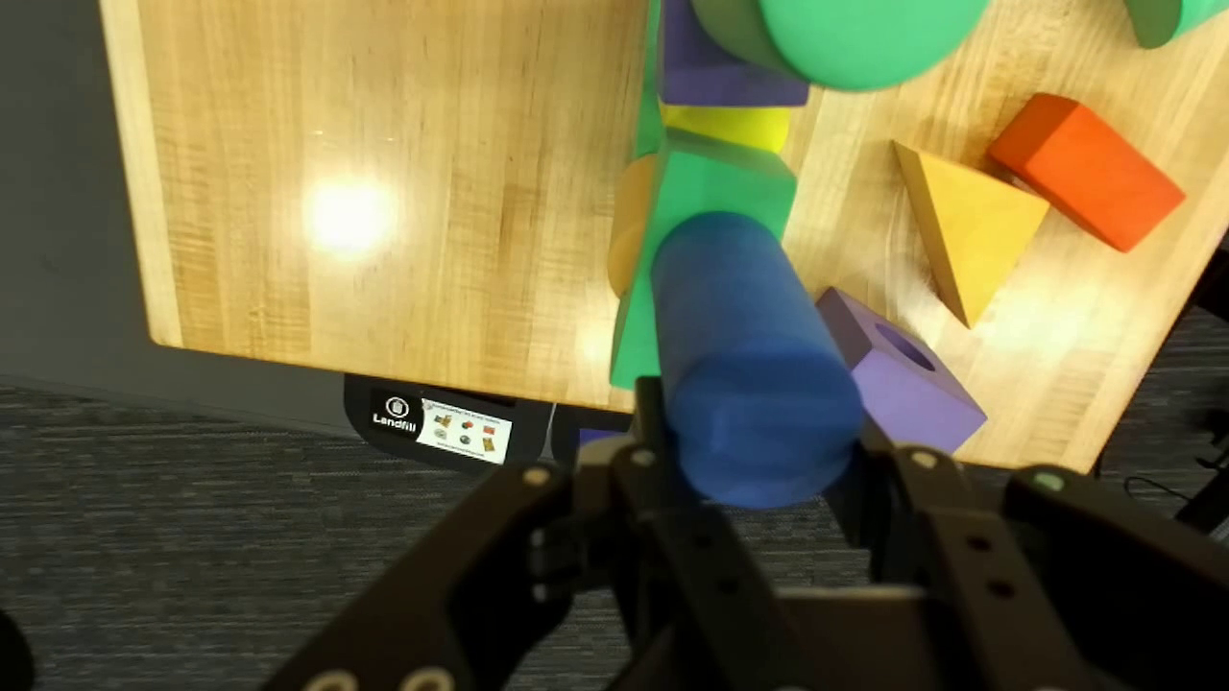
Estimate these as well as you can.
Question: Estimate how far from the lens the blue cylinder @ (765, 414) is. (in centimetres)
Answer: Relative to the camera, the blue cylinder @ (765, 414) sits at a depth of 13.4 cm.

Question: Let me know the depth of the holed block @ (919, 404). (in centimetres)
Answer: The holed block @ (919, 404) appears at a camera distance of 34.7 cm.

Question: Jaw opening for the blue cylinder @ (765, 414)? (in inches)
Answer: The width across the blue cylinder @ (765, 414) works out to 1.4 in.

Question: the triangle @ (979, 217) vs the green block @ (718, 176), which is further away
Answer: Comparing the triangle @ (979, 217) with the green block @ (718, 176), the object at greater depth is the triangle.

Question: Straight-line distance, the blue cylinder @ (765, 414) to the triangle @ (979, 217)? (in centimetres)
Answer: From the blue cylinder @ (765, 414) to the triangle @ (979, 217) it is 26.8 cm.

